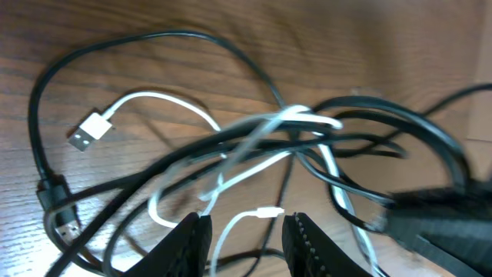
If the camera rolled a half turn around its lens axis, which side of the image would the black USB plug at <54, 191> be on, right or left?
A) right B) left
A)

A card covers exactly one half of the image, right or left. Which half must it be if the black USB plug at <54, 191> is showing?
A) left B) right
B)

